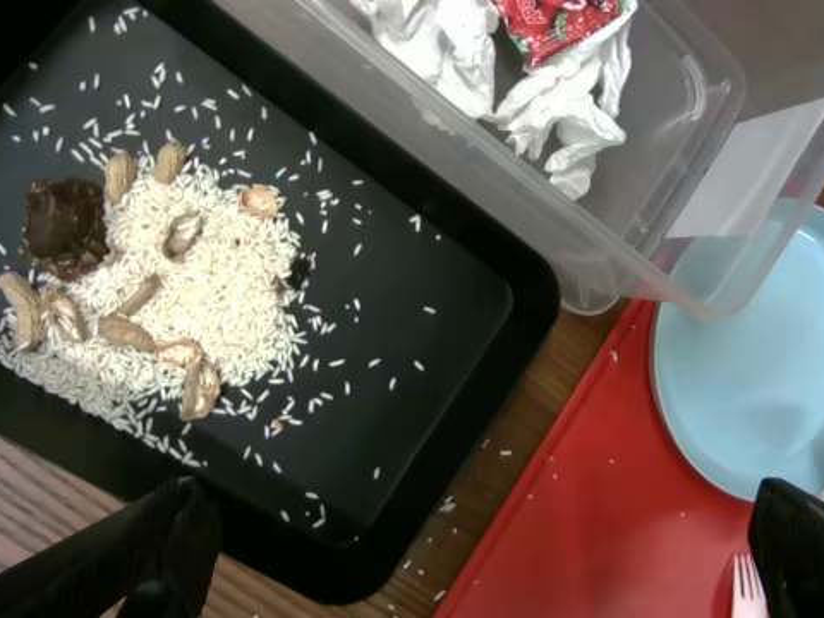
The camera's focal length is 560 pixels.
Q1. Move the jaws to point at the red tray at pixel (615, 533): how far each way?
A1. Approximately 7.7 centimeters to the right and 18.8 centimeters down.

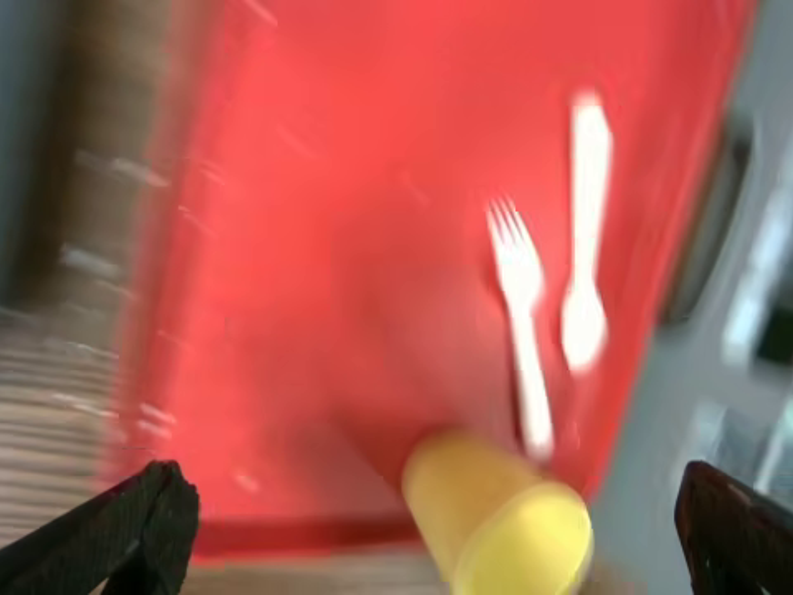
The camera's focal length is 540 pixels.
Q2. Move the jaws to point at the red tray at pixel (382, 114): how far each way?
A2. Approximately 2.6 centimeters to the left and 3.9 centimeters up.

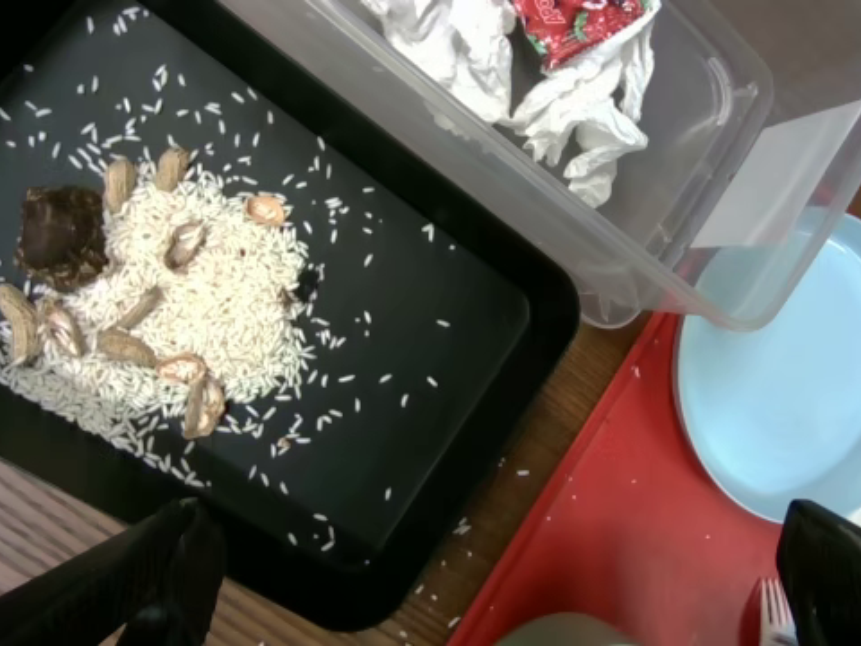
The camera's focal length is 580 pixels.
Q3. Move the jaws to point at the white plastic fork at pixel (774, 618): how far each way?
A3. Approximately 16.4 centimeters to the right and 23.8 centimeters down.

